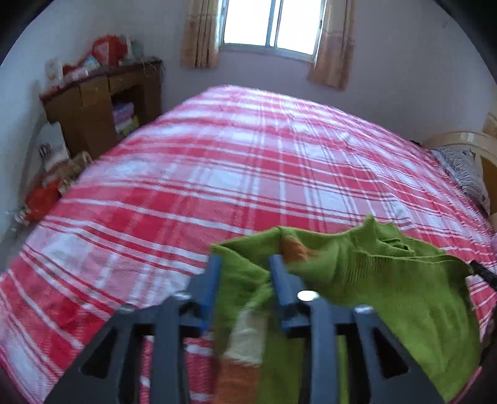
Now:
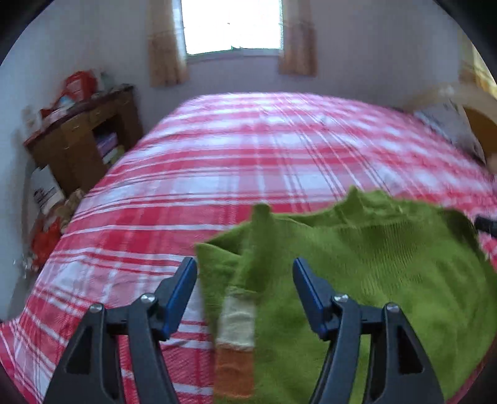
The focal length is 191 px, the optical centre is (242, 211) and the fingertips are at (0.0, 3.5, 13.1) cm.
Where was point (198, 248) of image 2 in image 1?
[213, 249]
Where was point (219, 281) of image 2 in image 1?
[233, 290]
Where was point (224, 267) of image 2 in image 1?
[240, 276]
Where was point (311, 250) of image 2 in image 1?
[325, 272]
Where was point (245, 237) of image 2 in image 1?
[264, 248]
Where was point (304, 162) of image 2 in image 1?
[325, 178]
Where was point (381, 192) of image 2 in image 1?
[392, 225]
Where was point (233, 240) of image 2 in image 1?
[250, 248]
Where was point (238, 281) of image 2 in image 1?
[255, 295]
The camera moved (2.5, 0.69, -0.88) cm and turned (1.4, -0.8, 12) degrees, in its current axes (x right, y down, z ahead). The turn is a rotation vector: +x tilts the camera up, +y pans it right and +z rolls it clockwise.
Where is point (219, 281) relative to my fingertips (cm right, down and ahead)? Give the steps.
In image 1: (233, 290)
Lens distortion: small
With the camera's turn undone = (233, 290) rotated by (-1.4, 0.8, -12) degrees = (253, 295)
Parallax in x = 253 - 219 = 34 px
Pixels from centre = 253 - 242 = 11 px
Depth = (focal length * move right - pixels from centre * move ahead) / parallax = (191 * 2.5 - 11 * (-0.88)) / 34 = (477.5 - (-9.68)) / 34 = 487.18 / 34 = 14.3 cm
Right of the camera: about -1.8 cm
Down from the camera: about 5.5 cm
Offset = (right, down, depth) - fingertips = (-1.8, 5.5, 14.3) - (0.0, 3.5, 13.1) = (-1.8, 2.0, 1.2) cm
Between the fingers? no
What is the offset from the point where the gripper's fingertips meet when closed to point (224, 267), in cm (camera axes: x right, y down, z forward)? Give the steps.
In image 1: (240, 276)
Lens distortion: small
With the camera's turn undone = (240, 276) rotated by (-1.4, 0.8, -12) degrees = (257, 280)
Parallax in x = 257 - 224 = 33 px
Pixels from centre = 257 - 242 = 15 px
Depth = (focal length * move right - pixels from centre * move ahead) / parallax = (191 * 2.5 - 15 * (-0.88)) / 33 = (477.5 - (-13.2)) / 33 = 490.7 / 33 = 14.9 cm
Right of the camera: about -1.5 cm
Down from the camera: about 4.5 cm
Offset = (right, down, depth) - fingertips = (-1.5, 4.5, 14.9) - (0.0, 3.5, 13.1) = (-1.5, 1.0, 1.8) cm
Between the fingers? no
